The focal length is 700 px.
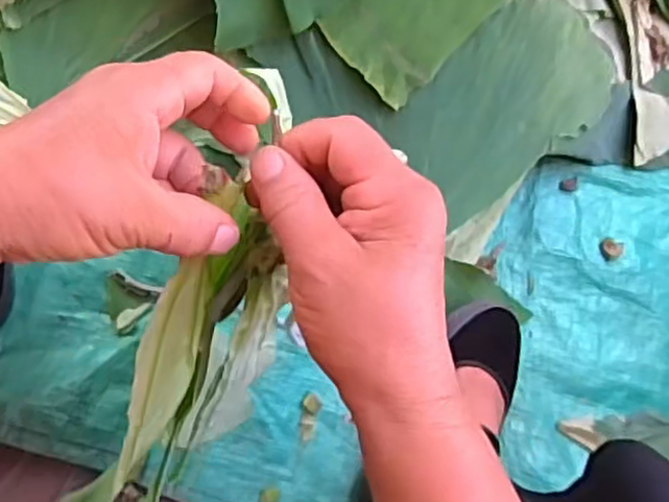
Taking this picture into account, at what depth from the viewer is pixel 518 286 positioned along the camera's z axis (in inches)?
31.46

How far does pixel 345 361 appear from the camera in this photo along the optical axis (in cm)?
26.6

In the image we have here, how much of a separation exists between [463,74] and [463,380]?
11.64 inches

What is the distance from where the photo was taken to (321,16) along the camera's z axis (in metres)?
0.69

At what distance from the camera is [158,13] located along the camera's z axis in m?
0.70

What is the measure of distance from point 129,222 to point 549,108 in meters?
0.60

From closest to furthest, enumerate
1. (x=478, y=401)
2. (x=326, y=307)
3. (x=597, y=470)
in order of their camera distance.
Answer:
(x=326, y=307)
(x=597, y=470)
(x=478, y=401)

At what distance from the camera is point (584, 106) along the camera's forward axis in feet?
2.54

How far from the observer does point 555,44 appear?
0.74 m

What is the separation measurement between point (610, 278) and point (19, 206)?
0.71 m

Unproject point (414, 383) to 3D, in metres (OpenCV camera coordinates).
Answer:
(0.025, 0.042, 0.261)

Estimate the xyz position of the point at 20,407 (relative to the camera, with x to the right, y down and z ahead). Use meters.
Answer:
(-0.307, 0.148, 0.683)

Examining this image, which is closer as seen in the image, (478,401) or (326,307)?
(326,307)

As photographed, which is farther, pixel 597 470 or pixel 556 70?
pixel 556 70

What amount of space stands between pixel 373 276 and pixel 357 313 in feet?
0.05

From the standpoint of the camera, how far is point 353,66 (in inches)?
27.97

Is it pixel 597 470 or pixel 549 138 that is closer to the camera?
pixel 597 470

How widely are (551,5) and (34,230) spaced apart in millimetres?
661

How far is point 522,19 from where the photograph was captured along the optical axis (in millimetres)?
733

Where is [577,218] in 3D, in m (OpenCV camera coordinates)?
(0.260, -0.045, 0.822)

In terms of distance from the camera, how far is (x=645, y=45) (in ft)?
2.68

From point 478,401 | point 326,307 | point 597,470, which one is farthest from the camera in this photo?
point 478,401

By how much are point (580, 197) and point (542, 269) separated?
97 millimetres
